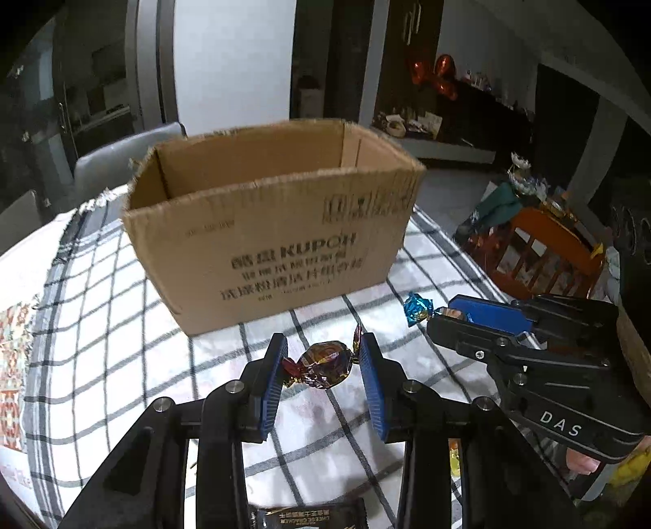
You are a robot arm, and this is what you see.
1. I'd like the distance from the camera to the dark purple-gold candy @ (x=323, y=366).
[A] 21.4 centimetres
[B] 10.8 centimetres
[B] 10.8 centimetres
2. I'd like the distance from the camera to the checked cloth @ (x=122, y=345).
[A] 44.6 centimetres
[B] 20.5 centimetres
[B] 20.5 centimetres
3. I'd like the distance from the camera to point (x=284, y=289).
[A] 22.5 centimetres
[B] 32.2 centimetres
[C] 10.9 centimetres
[D] 15.7 centimetres
[A] 22.5 centimetres
4. I'd like the distance from the camera to point (x=452, y=149).
[A] 104.8 centimetres
[B] 221.6 centimetres
[B] 221.6 centimetres
5. I'd like the distance from the camera to point (x=512, y=343).
[A] 3.1 centimetres
[B] 5.3 centimetres
[C] 9.0 centimetres
[C] 9.0 centimetres
6. I'd like the distance from the camera to point (x=231, y=164).
[A] 36.6 centimetres
[B] 17.1 centimetres
[C] 25.0 centimetres
[D] 11.7 centimetres
[C] 25.0 centimetres
